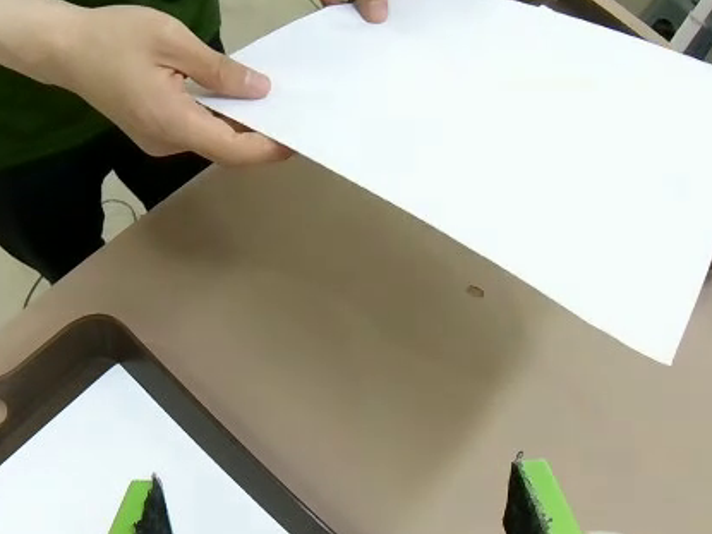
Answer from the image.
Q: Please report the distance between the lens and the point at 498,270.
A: 0.540 m
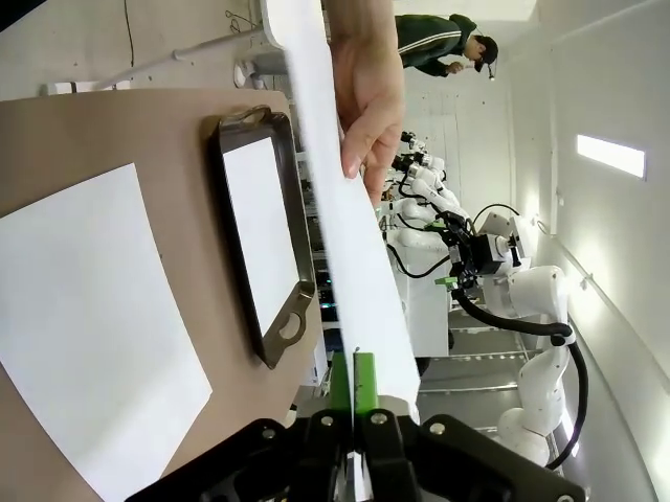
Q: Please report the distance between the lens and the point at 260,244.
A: 0.613 m
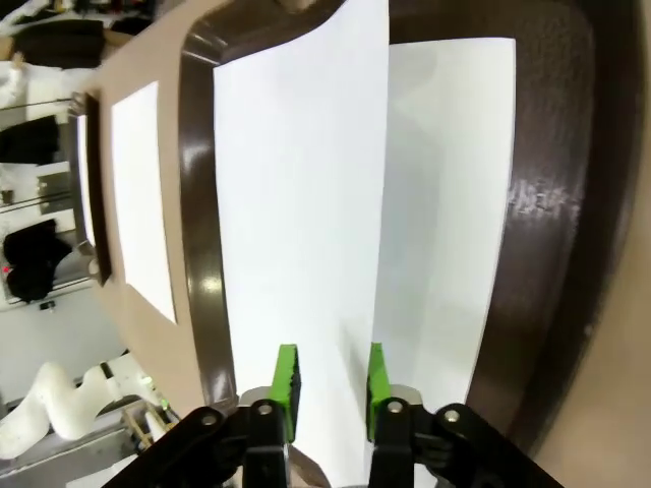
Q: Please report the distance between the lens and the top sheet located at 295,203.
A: 0.217 m
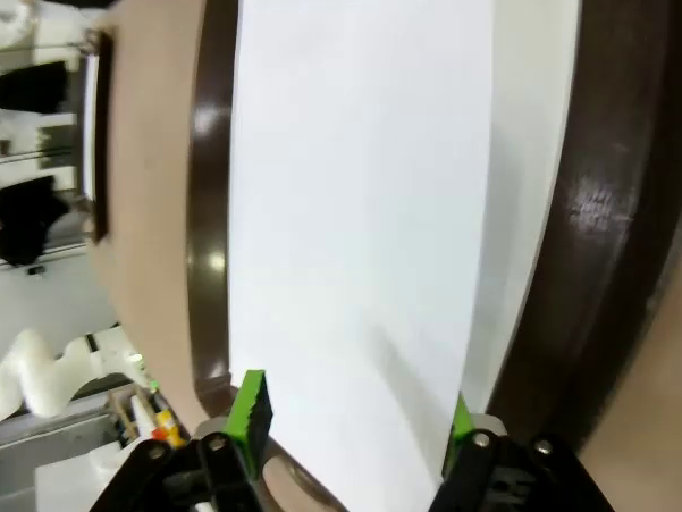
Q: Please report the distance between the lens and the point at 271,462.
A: 0.315 m
